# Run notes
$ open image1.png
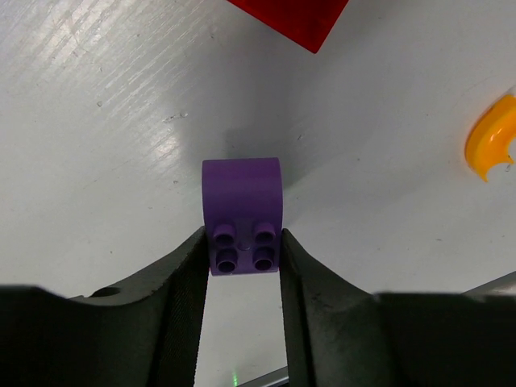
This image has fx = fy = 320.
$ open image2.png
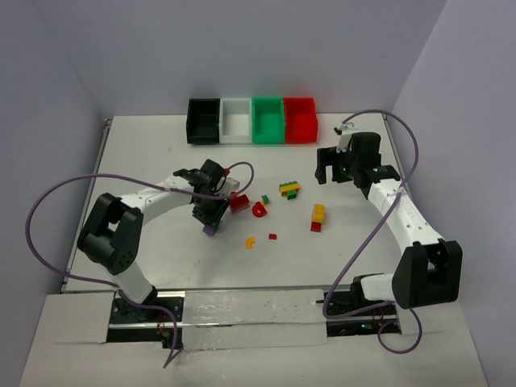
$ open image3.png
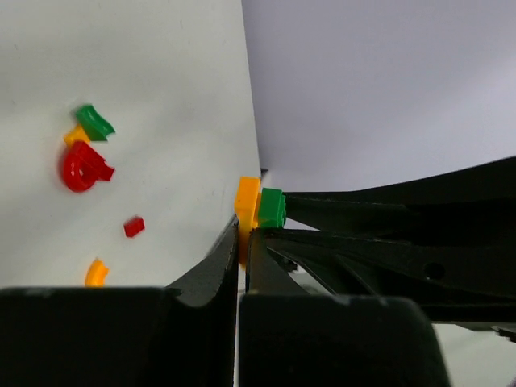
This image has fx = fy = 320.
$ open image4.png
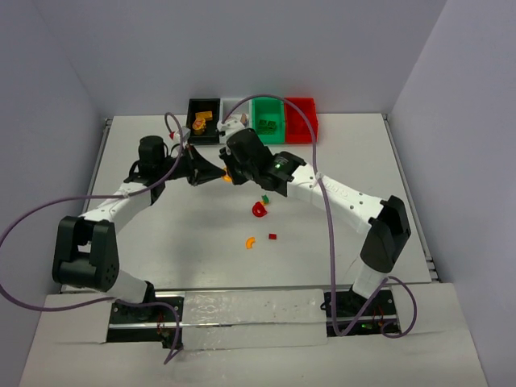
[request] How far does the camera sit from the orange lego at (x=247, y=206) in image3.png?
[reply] 14.2 centimetres.
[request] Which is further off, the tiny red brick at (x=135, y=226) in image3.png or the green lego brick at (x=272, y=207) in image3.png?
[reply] The tiny red brick.
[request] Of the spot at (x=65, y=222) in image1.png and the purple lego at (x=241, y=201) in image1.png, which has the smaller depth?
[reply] The purple lego at (x=241, y=201) in image1.png.
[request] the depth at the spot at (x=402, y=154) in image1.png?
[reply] 15.9 centimetres.
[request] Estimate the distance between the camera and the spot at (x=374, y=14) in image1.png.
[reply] 11.9 centimetres.
